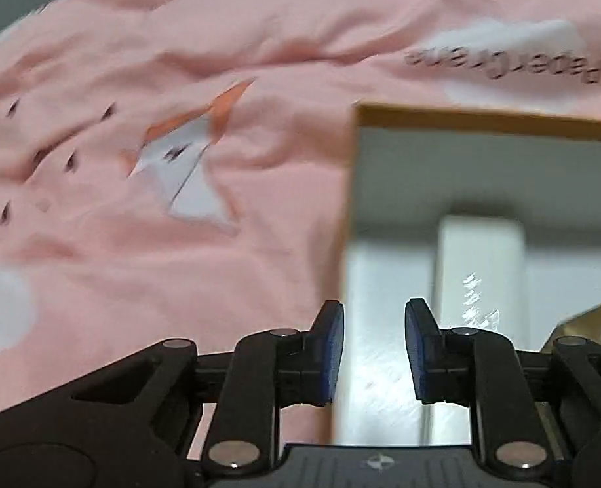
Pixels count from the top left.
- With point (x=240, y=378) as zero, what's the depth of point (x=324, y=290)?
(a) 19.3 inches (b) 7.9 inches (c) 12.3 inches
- b
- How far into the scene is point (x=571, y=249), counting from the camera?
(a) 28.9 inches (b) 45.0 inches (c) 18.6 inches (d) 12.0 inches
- d
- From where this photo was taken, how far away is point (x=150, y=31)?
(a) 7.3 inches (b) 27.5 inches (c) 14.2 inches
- c
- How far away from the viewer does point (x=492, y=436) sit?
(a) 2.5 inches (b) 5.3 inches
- a
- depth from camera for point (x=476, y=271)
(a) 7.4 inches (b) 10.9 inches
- b
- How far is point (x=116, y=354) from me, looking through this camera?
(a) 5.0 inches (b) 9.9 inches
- b
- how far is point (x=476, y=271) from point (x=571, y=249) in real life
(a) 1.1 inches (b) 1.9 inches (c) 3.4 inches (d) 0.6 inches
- c
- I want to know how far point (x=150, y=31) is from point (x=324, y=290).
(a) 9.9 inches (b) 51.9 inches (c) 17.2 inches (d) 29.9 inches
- a
